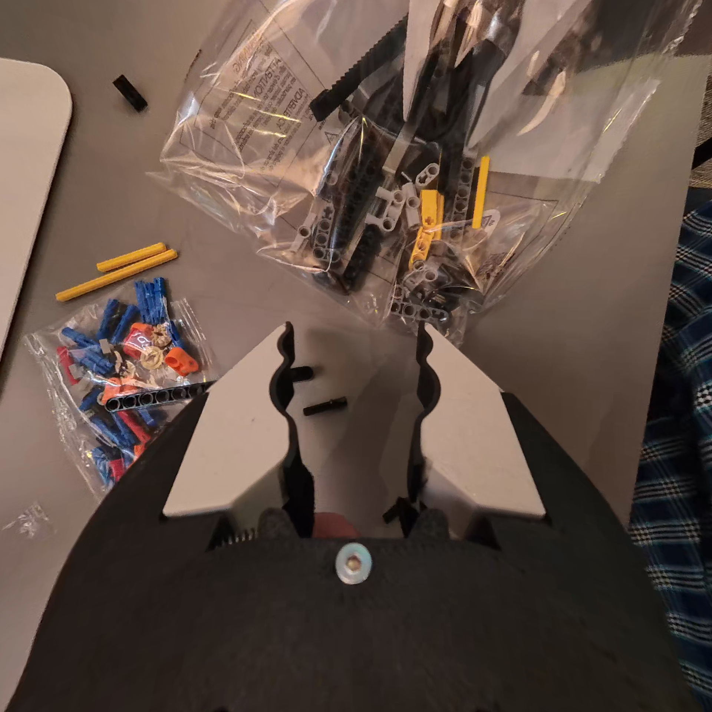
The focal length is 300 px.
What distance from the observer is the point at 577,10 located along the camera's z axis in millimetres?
115

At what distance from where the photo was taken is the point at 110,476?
161mm

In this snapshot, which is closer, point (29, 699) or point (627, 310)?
point (29, 699)

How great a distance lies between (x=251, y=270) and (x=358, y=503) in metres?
0.14

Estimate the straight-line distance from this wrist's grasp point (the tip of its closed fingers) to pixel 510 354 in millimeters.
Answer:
83

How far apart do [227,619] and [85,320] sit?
0.20 metres

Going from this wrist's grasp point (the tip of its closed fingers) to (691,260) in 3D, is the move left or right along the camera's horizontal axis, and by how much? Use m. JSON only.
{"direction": "right", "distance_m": 0.214}

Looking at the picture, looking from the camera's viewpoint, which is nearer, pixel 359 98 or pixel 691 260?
pixel 359 98

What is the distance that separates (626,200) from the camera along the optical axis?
162 millimetres

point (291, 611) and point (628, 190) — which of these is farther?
point (628, 190)

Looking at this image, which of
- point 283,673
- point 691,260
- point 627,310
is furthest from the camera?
point 691,260

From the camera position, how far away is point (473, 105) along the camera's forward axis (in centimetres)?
14.6

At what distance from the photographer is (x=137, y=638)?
4.1 cm

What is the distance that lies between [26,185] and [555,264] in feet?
1.00

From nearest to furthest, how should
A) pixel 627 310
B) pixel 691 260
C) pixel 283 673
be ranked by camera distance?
pixel 283 673
pixel 627 310
pixel 691 260

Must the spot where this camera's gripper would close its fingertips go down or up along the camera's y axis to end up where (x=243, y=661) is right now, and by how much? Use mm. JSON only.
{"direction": "down", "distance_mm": 56}

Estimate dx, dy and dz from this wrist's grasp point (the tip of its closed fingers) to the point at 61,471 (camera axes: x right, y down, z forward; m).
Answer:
(-0.162, 0.079, 0.013)

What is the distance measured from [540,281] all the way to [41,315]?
28.1cm

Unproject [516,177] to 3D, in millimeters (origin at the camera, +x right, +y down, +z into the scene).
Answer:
(89, -99, 165)

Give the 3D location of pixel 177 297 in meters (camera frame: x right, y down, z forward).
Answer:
(-0.101, -0.033, 0.169)

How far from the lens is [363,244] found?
0.16 metres

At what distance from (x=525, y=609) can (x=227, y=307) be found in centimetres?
17.0

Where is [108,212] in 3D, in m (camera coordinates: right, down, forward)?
(-0.145, -0.084, 0.175)

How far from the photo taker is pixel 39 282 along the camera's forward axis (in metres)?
0.17

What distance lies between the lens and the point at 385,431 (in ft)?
0.52

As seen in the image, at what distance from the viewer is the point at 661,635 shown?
4.5 centimetres

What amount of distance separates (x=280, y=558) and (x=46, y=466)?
0.20 meters
